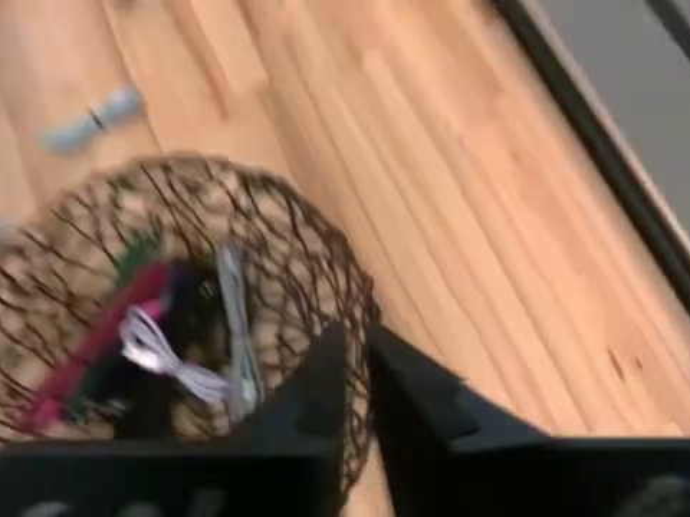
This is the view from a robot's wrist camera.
Measure how far point (85,111) and point (423,121) are from each other. (in mm)
=> 362
Compute the norm of the vector from point (509,36) to point (529,250). (in mm)
=> 240
How far does point (509,36) lie from the point of view of this shot (mm)?
=> 517
how far away is point (500,320) from point (466,91)
(in mm)
=> 243
Distance from camera to point (206,196): does it exceed 300 mm? Answer yes or no.
=> Yes.
